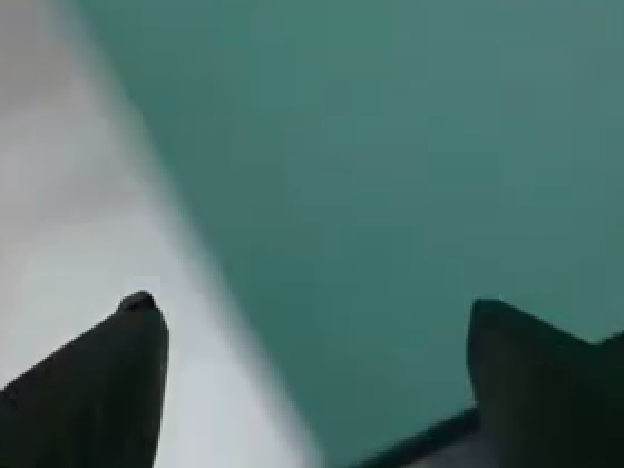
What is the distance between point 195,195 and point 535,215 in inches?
5.53

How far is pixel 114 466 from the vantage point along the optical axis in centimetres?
8.0

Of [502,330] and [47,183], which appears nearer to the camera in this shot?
[502,330]

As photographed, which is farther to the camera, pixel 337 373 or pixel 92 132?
pixel 337 373

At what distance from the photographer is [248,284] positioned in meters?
0.27

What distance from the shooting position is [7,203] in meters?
0.22

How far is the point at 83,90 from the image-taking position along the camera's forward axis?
8.48 inches

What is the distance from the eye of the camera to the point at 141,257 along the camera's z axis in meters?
0.25

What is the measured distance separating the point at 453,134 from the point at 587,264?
9.7cm

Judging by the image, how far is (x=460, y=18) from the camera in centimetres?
24.8

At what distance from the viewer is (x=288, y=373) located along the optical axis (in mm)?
294

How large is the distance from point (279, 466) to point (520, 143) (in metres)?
0.17

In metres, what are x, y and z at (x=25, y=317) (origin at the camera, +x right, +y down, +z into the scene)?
(-0.098, 0.029, 0.241)

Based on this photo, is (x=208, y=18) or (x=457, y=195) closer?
(x=208, y=18)

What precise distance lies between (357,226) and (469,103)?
0.06m

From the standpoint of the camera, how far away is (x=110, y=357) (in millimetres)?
82

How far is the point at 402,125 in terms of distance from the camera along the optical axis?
26.0 centimetres

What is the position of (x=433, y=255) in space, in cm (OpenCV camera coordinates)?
(4.7, 0.8, 29.1)

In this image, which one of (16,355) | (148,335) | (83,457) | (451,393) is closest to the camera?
(83,457)

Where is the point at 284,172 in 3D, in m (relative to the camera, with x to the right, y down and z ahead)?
(-0.010, -0.022, 0.252)

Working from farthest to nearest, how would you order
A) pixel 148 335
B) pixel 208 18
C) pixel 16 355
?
pixel 16 355 > pixel 208 18 > pixel 148 335

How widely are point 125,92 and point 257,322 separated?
0.10 metres

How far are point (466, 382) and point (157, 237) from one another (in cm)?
16.1
